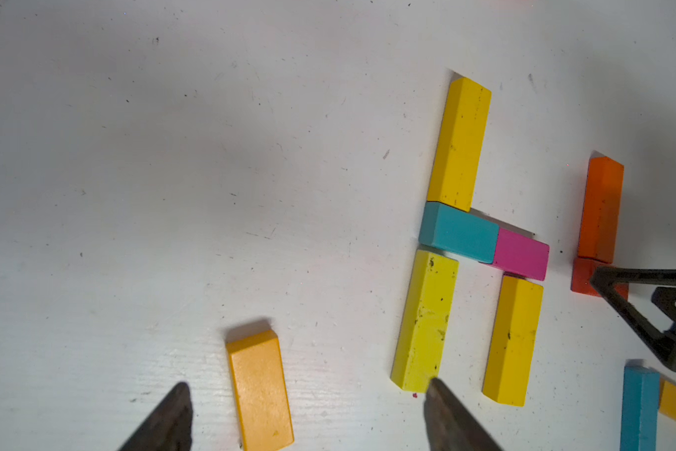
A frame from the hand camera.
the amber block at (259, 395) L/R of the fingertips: Left.
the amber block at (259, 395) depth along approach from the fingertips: 59mm.
